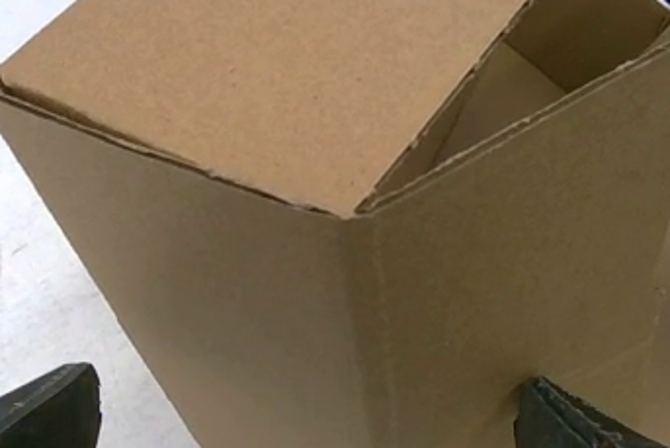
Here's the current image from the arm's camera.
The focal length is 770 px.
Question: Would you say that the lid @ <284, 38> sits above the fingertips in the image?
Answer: Yes.

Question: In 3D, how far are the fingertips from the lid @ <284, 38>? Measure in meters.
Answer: The gap is 0.067 metres.

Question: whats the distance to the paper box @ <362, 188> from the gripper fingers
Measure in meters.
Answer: I'd put it at 0.063 metres.

